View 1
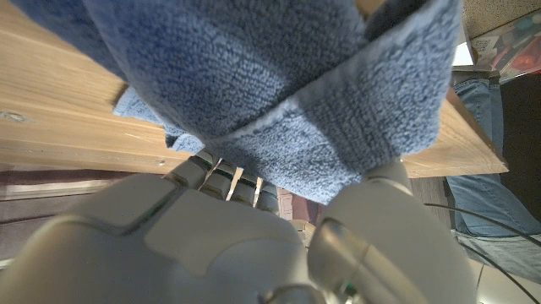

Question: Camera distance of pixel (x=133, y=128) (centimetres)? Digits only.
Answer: 22.6

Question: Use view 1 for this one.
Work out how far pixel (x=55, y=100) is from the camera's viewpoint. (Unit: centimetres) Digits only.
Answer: 16.1

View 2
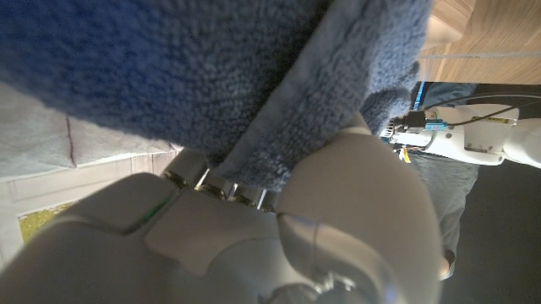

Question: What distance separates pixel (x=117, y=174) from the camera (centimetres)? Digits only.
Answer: 43.3

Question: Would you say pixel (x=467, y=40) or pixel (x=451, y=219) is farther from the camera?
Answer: pixel (x=451, y=219)

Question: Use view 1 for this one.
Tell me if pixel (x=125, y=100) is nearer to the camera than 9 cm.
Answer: nope

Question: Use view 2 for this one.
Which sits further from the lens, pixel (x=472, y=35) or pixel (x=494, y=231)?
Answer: pixel (x=494, y=231)

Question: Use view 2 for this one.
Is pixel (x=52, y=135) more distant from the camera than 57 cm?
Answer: nope

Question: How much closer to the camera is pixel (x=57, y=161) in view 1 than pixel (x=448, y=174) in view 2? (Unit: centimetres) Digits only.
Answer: 63.4

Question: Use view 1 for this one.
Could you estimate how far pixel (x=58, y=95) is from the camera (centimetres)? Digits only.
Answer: 15.3

